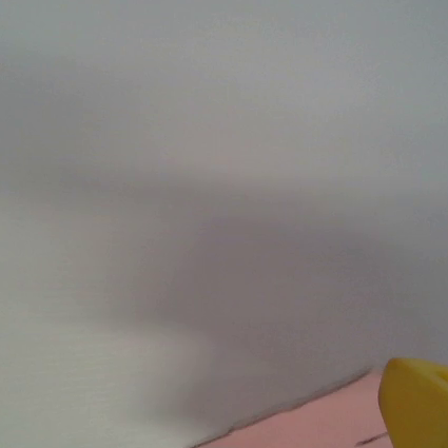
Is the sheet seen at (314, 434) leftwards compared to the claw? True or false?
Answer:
False
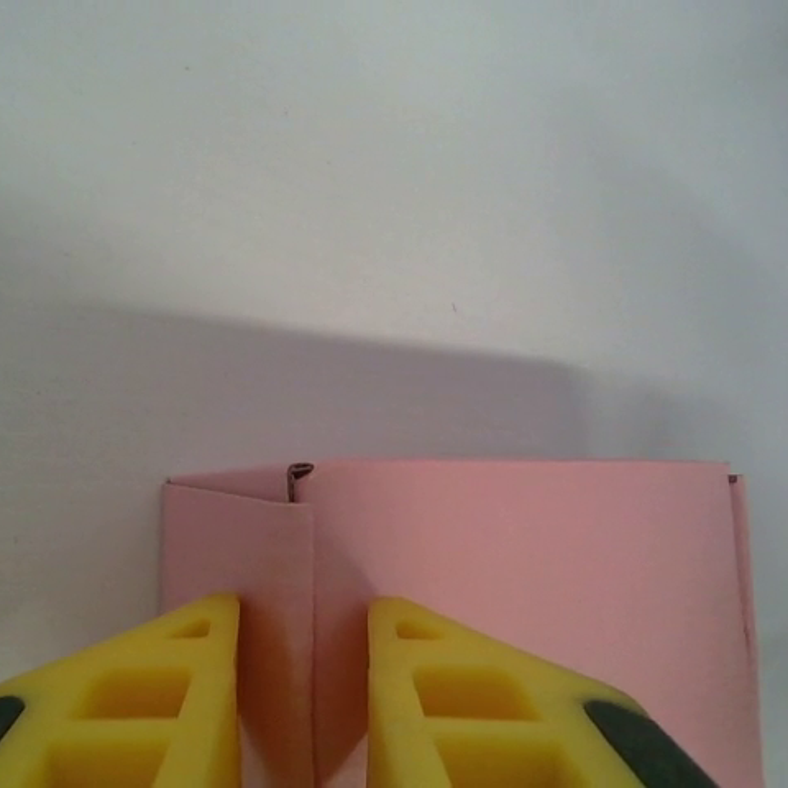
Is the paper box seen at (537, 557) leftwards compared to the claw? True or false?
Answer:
False
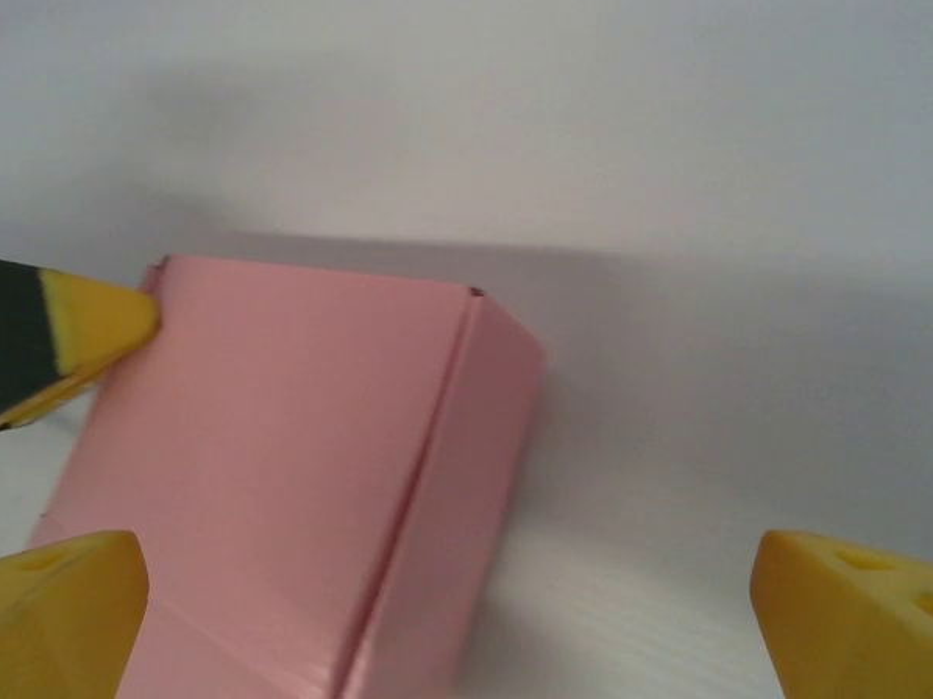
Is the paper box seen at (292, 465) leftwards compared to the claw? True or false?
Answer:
True
